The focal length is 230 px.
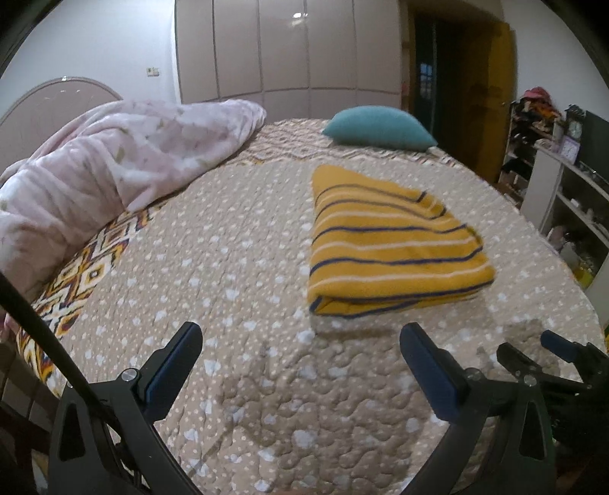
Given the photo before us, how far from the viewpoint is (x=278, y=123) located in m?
1.274

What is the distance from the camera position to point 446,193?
0.454 meters

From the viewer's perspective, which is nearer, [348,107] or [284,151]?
[284,151]

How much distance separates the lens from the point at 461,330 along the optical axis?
198mm

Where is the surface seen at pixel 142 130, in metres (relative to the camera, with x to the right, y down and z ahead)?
(-0.411, -0.323, 0.440)

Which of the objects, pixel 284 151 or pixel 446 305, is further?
pixel 284 151

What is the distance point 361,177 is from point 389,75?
6.870 ft

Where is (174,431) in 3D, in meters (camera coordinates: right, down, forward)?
(-0.107, 0.149, 0.134)

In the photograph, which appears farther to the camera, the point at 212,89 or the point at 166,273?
the point at 212,89

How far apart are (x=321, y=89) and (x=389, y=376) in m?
2.252

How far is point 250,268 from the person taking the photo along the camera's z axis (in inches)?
11.79

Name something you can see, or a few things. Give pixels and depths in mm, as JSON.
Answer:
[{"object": "tan dotted quilt", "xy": [236, 266], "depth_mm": 304}]

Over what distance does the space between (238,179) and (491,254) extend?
1.859ft

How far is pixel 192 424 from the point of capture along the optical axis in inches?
5.59

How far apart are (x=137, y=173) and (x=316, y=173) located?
0.426 metres

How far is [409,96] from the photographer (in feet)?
6.955

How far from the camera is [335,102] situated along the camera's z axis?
1.820 metres

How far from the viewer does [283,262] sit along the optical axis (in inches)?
12.09
